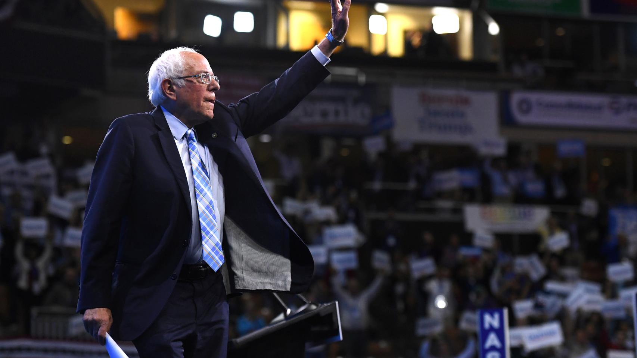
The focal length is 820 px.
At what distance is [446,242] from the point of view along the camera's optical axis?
58.8 ft

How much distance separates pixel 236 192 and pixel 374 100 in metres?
14.3

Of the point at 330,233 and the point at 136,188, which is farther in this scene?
the point at 330,233

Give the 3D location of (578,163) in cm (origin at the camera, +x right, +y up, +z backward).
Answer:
(683, 42, -2147)

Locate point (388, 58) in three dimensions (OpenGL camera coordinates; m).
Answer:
(1.66, 2.85, -19.27)

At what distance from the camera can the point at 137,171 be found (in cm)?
301

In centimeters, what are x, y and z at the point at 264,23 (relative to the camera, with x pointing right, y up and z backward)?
(-129, 369, -1934)

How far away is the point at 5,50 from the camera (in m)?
13.7

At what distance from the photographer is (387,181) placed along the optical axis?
639 inches

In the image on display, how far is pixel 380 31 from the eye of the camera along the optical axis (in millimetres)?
20109

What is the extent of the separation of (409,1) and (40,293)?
11.9 meters

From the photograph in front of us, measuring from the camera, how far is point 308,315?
13.0 ft

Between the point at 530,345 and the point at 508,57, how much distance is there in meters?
11.4

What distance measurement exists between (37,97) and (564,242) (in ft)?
33.0

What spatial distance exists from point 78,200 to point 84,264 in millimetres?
9970

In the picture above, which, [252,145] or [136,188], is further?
[252,145]

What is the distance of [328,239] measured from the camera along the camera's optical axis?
13.1 metres

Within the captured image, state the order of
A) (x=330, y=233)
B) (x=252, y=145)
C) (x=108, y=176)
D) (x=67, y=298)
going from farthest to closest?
(x=252, y=145) → (x=330, y=233) → (x=67, y=298) → (x=108, y=176)

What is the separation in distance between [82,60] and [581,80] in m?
12.6

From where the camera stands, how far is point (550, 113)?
19.3 meters

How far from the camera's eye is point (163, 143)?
10.1ft

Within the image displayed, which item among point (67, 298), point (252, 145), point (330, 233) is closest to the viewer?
point (67, 298)
